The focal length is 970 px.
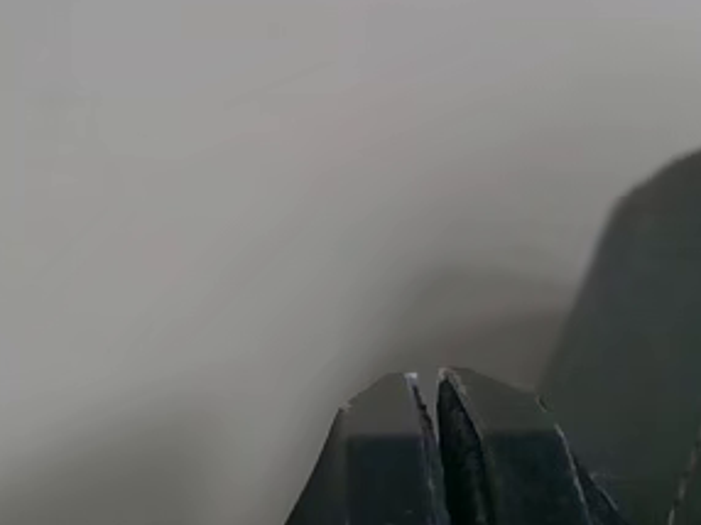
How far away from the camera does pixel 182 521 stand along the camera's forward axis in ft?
0.43

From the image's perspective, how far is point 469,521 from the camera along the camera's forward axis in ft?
0.23

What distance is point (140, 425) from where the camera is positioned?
138 millimetres

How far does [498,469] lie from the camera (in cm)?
7.2

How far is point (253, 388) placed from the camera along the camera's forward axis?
142mm

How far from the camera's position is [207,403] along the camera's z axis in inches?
5.53

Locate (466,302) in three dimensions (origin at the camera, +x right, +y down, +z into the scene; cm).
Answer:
(1.8, 0.6, 15.2)

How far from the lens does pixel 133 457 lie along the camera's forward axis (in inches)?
5.31

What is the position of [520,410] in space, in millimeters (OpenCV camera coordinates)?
(15, 13, 84)

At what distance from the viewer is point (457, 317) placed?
15.1 centimetres

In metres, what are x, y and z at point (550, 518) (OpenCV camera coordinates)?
(0.014, 0.018, 0.068)

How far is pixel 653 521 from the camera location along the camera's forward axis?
3.13 inches
